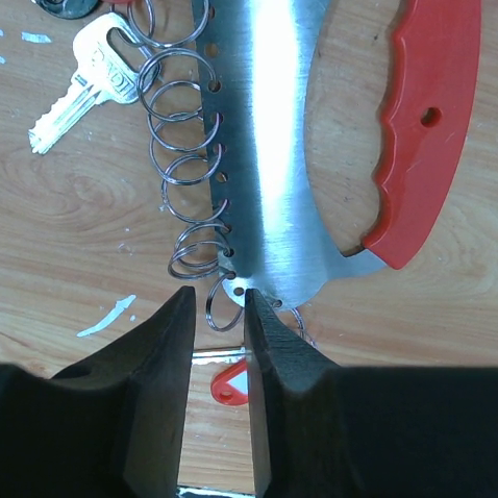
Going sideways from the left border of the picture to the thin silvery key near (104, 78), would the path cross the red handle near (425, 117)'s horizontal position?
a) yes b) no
b) no
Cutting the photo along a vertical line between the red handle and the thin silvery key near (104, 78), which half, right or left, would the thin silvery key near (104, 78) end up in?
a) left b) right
a) left
